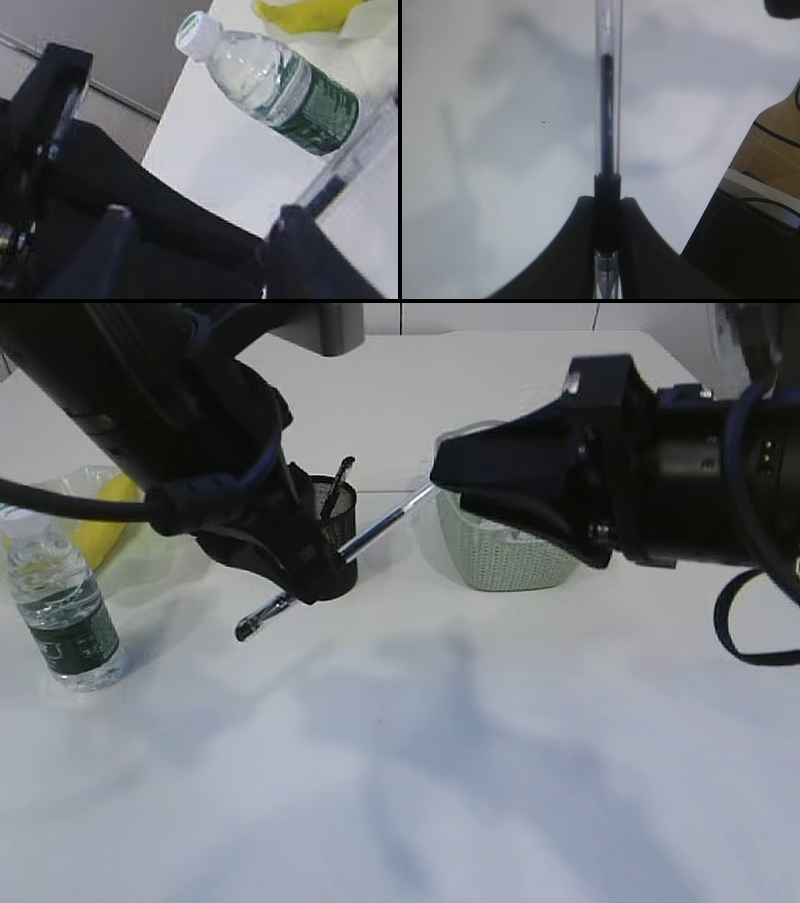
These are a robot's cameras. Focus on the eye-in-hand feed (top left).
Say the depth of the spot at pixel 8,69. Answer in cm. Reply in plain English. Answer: The depth of the spot at pixel 8,69 is 123.8 centimetres.
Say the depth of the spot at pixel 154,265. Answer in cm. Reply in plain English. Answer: The depth of the spot at pixel 154,265 is 19.5 centimetres.
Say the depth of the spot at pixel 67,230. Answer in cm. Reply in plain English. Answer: The depth of the spot at pixel 67,230 is 19.3 centimetres.
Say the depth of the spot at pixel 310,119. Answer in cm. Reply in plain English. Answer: The depth of the spot at pixel 310,119 is 47.8 centimetres.
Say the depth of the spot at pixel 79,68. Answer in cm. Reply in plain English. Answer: The depth of the spot at pixel 79,68 is 23.5 centimetres.
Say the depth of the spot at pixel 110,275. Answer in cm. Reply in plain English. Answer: The depth of the spot at pixel 110,275 is 9.2 centimetres.
